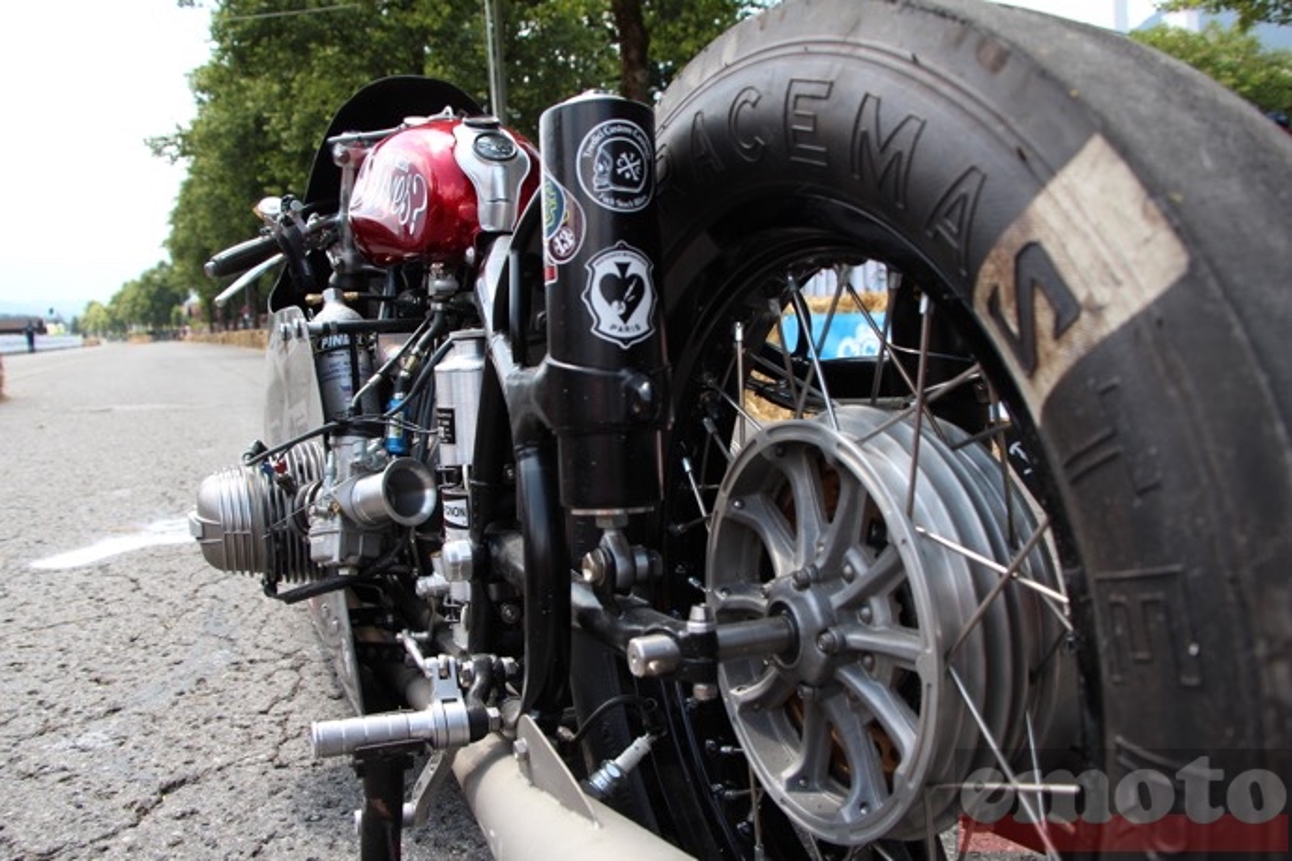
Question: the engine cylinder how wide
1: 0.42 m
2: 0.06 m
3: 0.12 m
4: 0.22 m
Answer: 4

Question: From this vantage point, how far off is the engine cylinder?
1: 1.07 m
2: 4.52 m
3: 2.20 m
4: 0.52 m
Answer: 3

